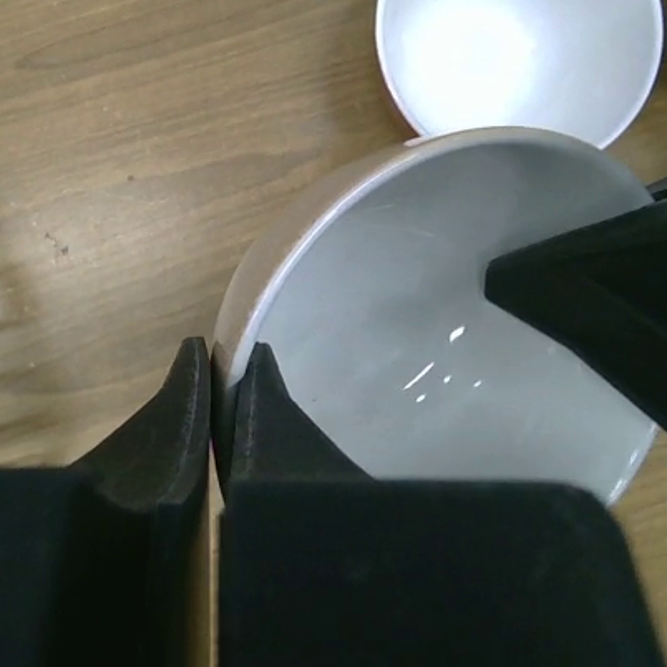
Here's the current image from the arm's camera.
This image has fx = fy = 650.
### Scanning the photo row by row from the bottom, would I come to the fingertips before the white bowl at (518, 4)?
Yes.

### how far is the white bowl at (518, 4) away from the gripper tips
Around 250 mm.

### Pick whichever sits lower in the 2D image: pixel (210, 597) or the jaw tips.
Pixel (210, 597).

